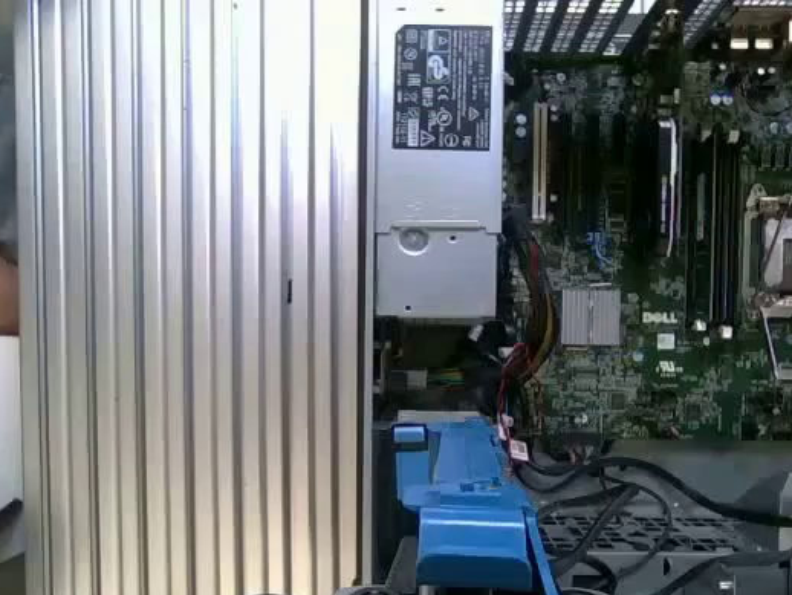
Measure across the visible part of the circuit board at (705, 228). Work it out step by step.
Physical size ≈ 27.9 cm
Edge pixels: (705, 63), (705, 436)
Size in pixels = 436 - 63 = 373 px
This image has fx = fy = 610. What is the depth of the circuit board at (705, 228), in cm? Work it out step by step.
Depth = focal length × physical size / size in pixels = 610 × 27.9 / 373 = 45.6 cm
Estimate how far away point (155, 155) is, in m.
0.47
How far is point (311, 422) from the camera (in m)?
0.48
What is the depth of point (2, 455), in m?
0.55
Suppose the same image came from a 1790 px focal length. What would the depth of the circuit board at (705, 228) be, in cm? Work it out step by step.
Depth = focal length × physical size / size in pixels = 1790 × 27.9 / 373 = 133.9 cm
